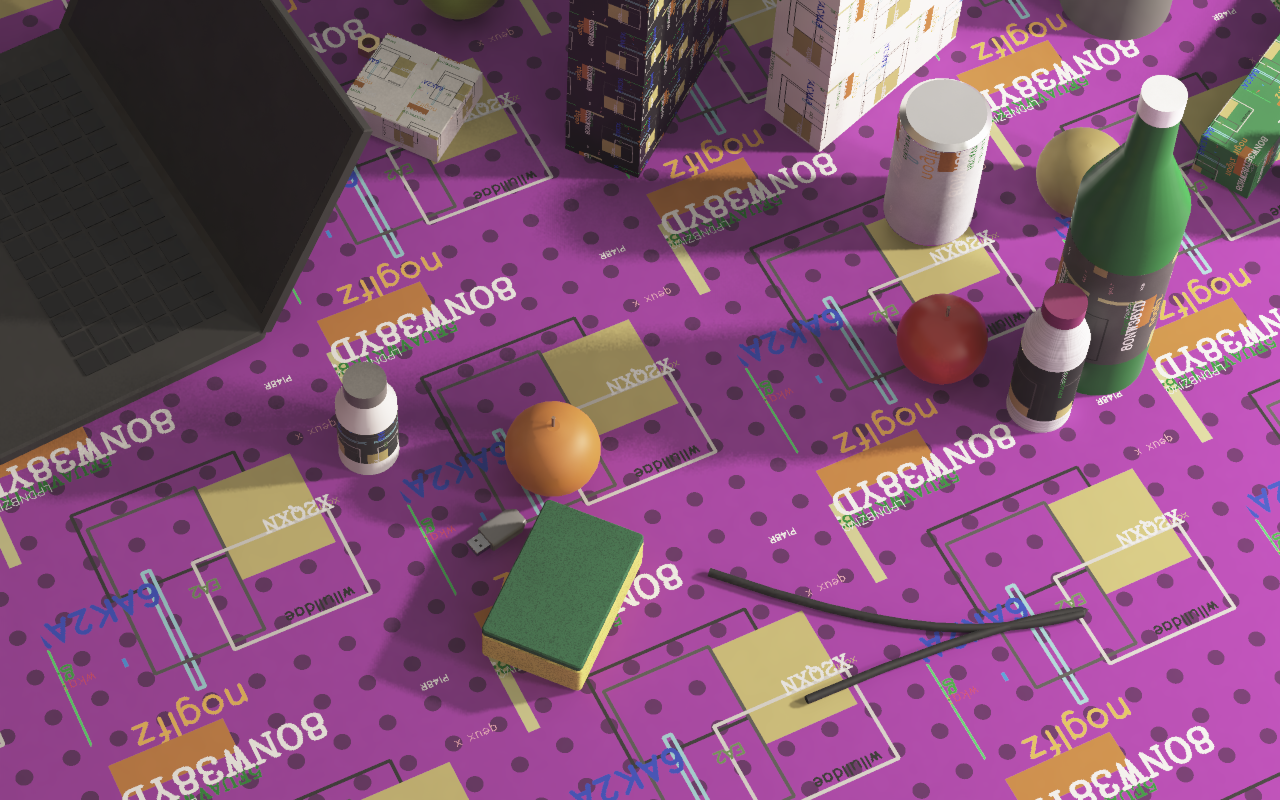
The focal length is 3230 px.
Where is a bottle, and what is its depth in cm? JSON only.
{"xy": [1050, 360], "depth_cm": 221.5}
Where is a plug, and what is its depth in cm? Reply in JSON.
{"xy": [497, 531], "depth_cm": 222.0}
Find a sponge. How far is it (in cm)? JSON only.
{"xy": [562, 595], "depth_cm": 216.6}
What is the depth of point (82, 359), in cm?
227.9
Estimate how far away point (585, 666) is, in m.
2.150
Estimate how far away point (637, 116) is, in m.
2.337
